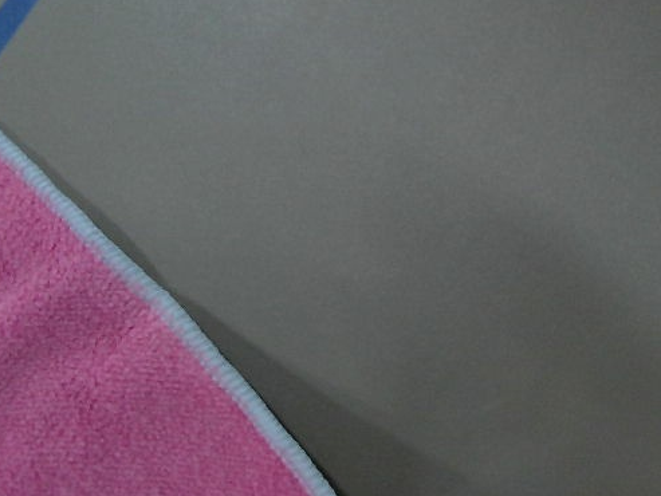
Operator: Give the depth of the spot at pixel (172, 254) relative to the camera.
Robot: Approximately 18.4 cm.
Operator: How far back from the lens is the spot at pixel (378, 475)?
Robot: Approximately 16.8 cm.
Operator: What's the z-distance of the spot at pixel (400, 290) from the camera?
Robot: Approximately 17.1 cm.
